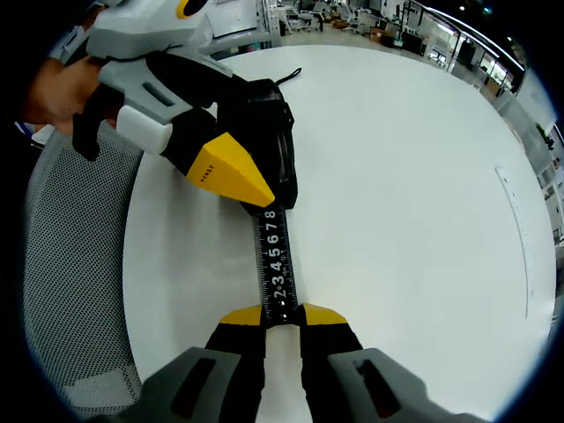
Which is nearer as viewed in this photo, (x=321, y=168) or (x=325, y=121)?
(x=321, y=168)

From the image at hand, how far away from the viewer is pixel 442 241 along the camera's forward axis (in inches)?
5.14

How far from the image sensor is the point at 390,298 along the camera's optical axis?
0.392 ft

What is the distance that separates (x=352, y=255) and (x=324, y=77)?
0.275m

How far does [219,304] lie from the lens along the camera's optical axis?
12.8 cm

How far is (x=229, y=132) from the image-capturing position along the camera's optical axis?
9.0 cm

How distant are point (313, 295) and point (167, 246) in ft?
0.446

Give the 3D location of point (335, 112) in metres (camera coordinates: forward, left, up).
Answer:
(0.197, -0.062, 0.130)

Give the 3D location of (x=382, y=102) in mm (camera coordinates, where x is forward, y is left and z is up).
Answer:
(205, -142, 168)

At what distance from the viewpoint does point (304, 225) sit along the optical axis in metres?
0.147

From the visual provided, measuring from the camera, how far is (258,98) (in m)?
0.091

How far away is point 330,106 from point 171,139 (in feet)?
0.653

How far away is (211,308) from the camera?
127mm

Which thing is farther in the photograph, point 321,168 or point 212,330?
point 321,168

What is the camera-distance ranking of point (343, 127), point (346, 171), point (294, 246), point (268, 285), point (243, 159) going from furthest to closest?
point (343, 127), point (346, 171), point (294, 246), point (268, 285), point (243, 159)

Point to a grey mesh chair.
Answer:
[70,290]

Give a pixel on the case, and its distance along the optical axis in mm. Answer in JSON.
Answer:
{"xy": [263, 123], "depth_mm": 94}

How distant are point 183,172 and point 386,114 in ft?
0.810

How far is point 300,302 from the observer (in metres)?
0.125
